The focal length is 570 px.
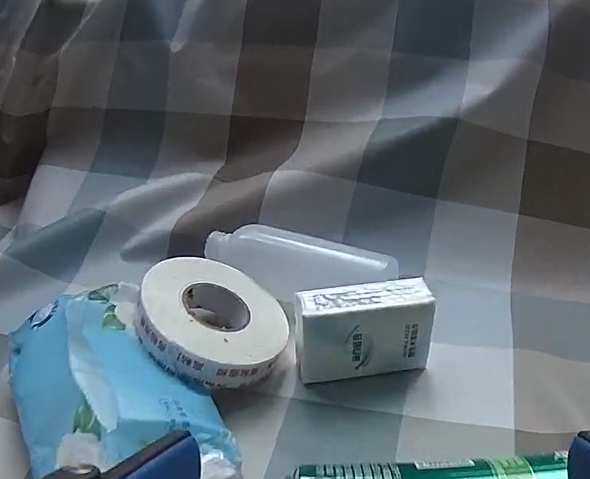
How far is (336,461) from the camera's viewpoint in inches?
10.86

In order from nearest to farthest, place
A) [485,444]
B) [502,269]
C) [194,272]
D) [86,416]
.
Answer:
1. [86,416]
2. [485,444]
3. [194,272]
4. [502,269]

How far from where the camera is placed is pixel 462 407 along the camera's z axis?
0.987ft

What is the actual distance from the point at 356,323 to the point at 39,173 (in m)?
0.346

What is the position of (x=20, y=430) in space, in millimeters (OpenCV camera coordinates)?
(-162, 103, 291)

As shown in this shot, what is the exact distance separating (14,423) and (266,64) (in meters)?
0.330

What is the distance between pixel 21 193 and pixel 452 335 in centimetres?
41.0

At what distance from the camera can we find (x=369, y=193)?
1.366ft

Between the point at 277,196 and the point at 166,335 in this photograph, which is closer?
the point at 166,335

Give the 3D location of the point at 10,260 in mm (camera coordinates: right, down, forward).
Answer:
(-218, 11, 400)

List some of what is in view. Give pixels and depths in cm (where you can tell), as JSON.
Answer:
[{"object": "white tape roll", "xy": [213, 320]}, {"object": "small white tissue box", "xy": [367, 328], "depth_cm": 30.1}, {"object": "clear plastic bottle", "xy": [298, 251]}]

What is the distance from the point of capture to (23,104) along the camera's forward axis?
48.4cm

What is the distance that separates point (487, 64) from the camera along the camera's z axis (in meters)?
0.422

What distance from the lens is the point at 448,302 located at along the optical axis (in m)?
0.378

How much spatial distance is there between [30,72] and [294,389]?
38.7cm

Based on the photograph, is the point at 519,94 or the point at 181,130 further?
the point at 181,130

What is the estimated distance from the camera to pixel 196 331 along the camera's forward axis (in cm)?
30.1

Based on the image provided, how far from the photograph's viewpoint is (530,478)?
0.203m
